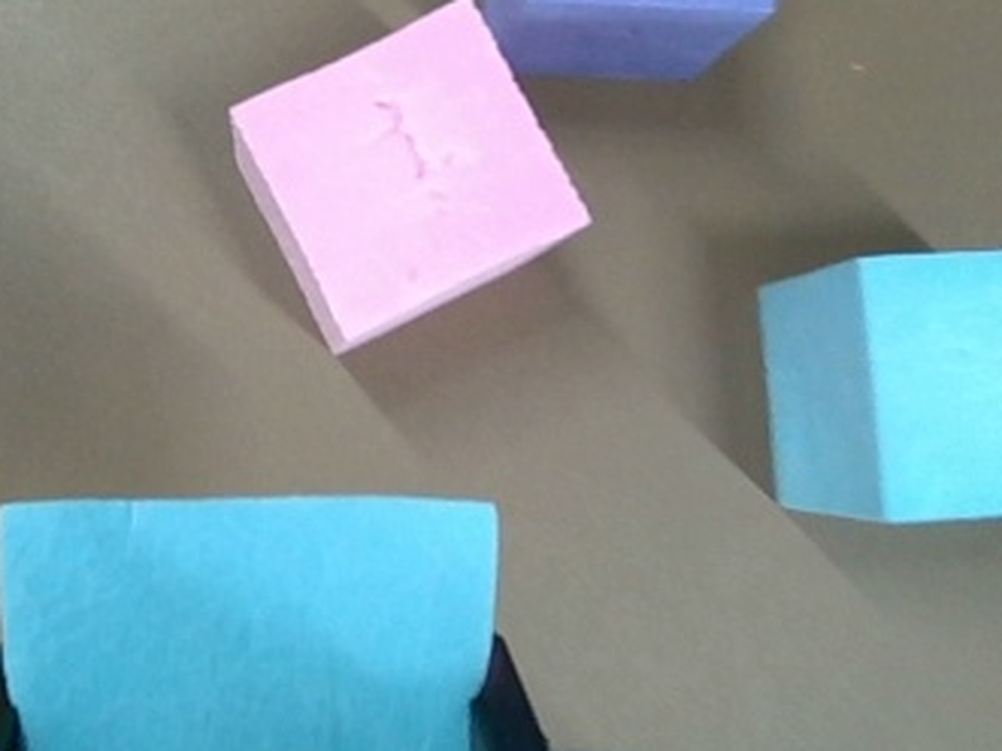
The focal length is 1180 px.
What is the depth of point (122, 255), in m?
0.32
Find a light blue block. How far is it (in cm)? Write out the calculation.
Pixel: (249, 719)
Endpoints: (25, 749), (467, 749)
Apparent size = 467 - 25 = 442 px
Physical size ~ 4.9 cm
Depth = focal length * physical size / apparent size = 1180 * 4.9 / 442 = 13.1 cm
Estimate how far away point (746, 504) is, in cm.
32.2
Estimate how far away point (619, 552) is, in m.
0.32
